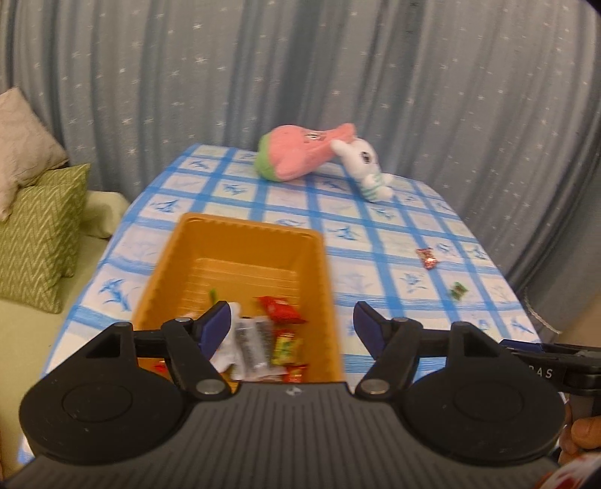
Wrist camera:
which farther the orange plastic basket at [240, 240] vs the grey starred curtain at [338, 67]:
The grey starred curtain
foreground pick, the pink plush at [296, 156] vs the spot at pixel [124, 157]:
The pink plush at [296, 156]
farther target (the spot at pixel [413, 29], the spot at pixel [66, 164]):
The spot at pixel [66, 164]
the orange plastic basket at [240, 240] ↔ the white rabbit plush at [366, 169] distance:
355 mm
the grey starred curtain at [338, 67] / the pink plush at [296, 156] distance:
322 mm
